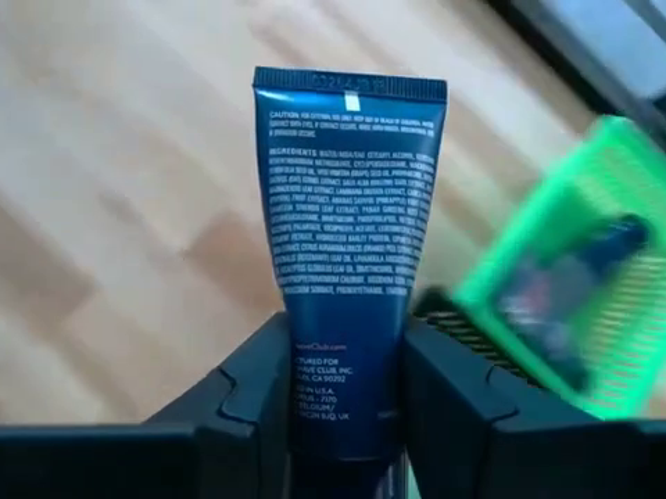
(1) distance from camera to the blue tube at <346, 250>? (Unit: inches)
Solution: 3.6 in.
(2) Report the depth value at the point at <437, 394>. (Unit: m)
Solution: 0.074 m.
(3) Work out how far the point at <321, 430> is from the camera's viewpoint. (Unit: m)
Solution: 0.086 m.
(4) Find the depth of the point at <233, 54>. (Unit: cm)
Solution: 27.4 cm.
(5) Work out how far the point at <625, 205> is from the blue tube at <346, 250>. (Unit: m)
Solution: 0.288 m.
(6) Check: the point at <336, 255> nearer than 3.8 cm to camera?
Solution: Nope.
